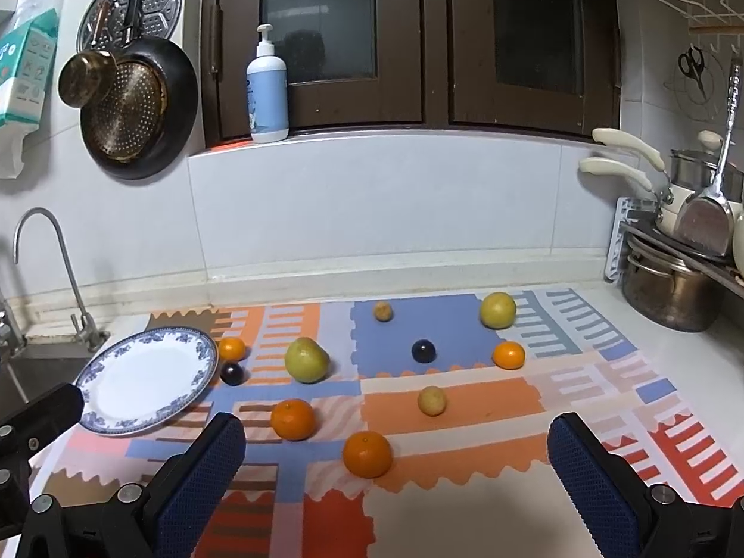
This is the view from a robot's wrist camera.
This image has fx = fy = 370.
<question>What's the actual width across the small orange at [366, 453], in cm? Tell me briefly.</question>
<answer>I'd put it at 4.0 cm.</answer>
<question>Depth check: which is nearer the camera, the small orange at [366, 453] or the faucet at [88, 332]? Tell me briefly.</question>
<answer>The small orange is in front.</answer>
